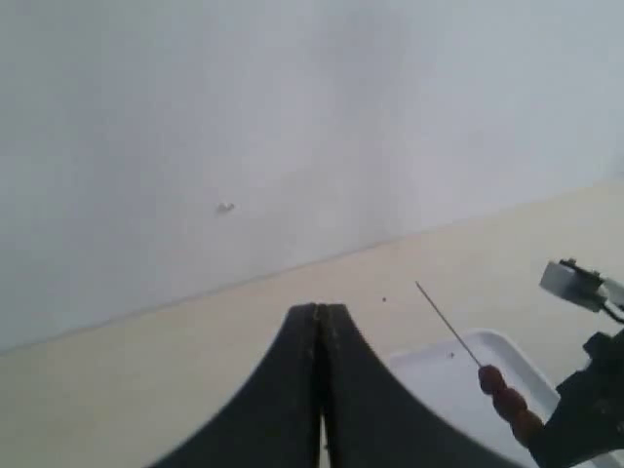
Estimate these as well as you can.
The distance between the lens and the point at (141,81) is 19 in.
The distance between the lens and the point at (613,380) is 12 in.
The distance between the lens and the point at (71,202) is 21 in.
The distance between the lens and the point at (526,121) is 28 in.
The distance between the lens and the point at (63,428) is 19 in.
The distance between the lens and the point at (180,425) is 19 in.
